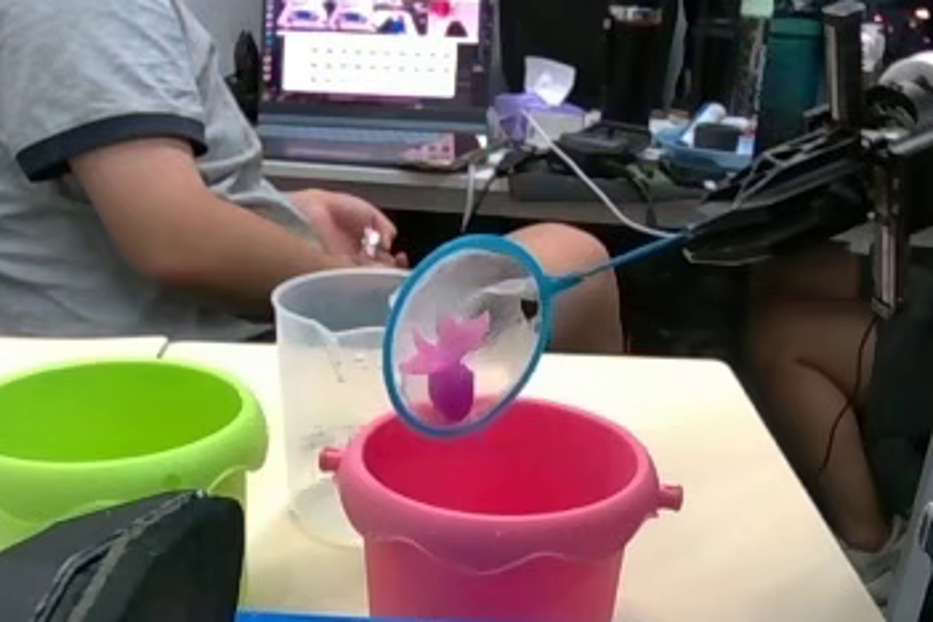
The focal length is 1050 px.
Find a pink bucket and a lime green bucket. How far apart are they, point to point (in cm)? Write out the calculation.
Pink bucket: pixel (506, 522), depth ≈ 34.7 cm
Lime green bucket: pixel (35, 434), depth ≈ 42.8 cm
Offset across the image ≈ 19.9 cm
Depth offset = 42.8 − 34.7 = 8.1 cm
Distance = √(offset across the image² + depth offset²) = √(19.9² + 8.1²) = 21.5 cm
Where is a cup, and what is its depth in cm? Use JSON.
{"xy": [336, 386], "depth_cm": 46.8}
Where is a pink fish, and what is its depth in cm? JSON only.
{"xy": [437, 360], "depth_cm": 39.7}
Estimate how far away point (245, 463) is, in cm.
39.2
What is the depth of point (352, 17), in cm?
151.8
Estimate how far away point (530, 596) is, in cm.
35.8
